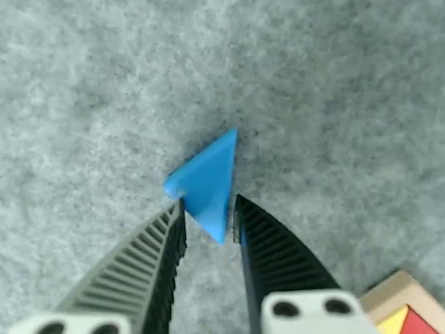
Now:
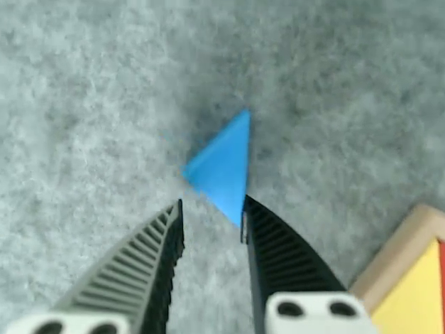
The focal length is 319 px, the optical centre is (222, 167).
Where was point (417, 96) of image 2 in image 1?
[436, 177]
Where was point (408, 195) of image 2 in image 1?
[394, 260]
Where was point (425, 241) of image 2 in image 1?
[396, 305]
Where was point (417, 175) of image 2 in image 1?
[408, 245]
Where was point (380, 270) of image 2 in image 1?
hidden
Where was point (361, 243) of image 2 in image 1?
hidden
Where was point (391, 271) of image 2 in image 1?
hidden
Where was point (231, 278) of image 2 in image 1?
[206, 296]
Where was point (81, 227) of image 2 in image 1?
[69, 210]
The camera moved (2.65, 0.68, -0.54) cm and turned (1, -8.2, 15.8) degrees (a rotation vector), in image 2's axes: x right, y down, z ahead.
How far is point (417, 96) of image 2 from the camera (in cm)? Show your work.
In image 1: (436, 177)
Lens distortion: small
Without the rotation = (436, 177) rotated by (-1, 8.2, -15.8) degrees = (504, 112)
Shift in x = 504 - 417 = 87 px
Pixels from centre = 504 - 222 = 282 px
Depth = (focal length · move right - pixels from centre · move ahead) / shift = (319 · 2.65 - 282 · (-0.54)) / 87 = (845.35 - (-152.28)) / 87 = 997.63 / 87 = 11.5 cm
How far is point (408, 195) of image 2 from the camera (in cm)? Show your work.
In image 1: (394, 260)
Lens distortion: small
Without the rotation = (394, 260) rotated by (-1, 8.2, -15.8) degrees = (481, 213)
Shift in x = 481 - 408 = 73 px
Pixels from centre = 481 - 222 = 259 px
Depth = (focal length · move right - pixels from centre · move ahead) / shift = (319 · 2.65 - 259 · (-0.54)) / 73 = (845.35 - (-139.86)) / 73 = 985.21 / 73 = 13.5 cm
